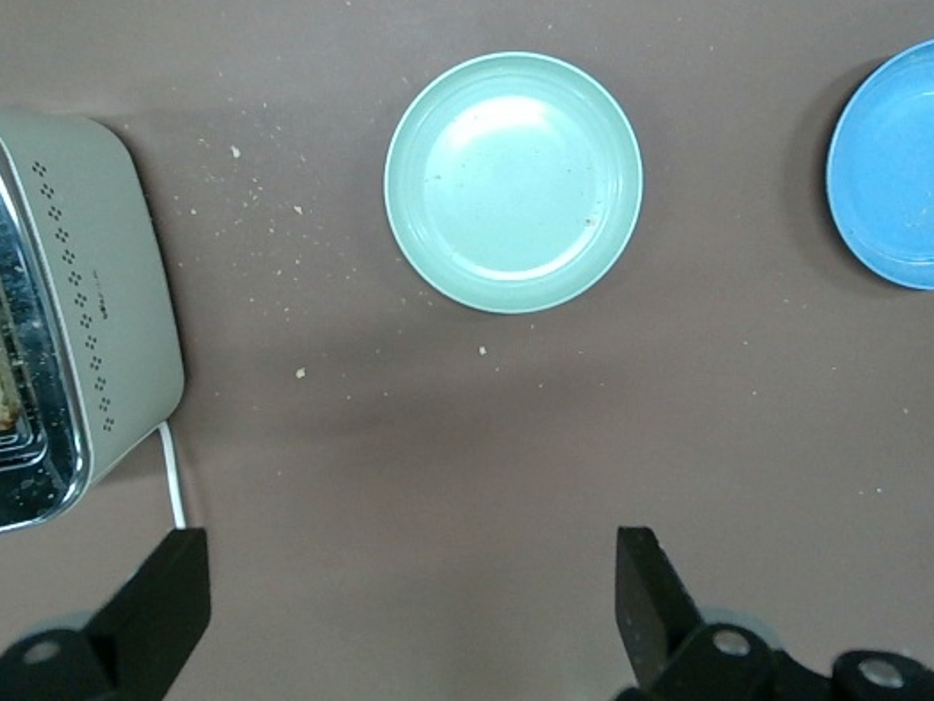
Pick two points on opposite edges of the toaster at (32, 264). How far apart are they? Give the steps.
Physical size ~ 24.3 cm
Edge pixels: (32, 113), (32, 523)
Size in the image = 523 - 113 = 410 px
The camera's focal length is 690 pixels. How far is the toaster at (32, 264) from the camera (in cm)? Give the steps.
Distance = focal length * physical size / size in the image = 690 * 24.3 / 410 = 40.9 cm
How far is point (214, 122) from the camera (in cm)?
53.0
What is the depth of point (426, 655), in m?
0.613
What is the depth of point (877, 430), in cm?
59.2
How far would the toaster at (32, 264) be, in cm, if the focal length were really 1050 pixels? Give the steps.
Distance = focal length * physical size / size in the image = 1050 * 24.3 / 410 = 62.2 cm
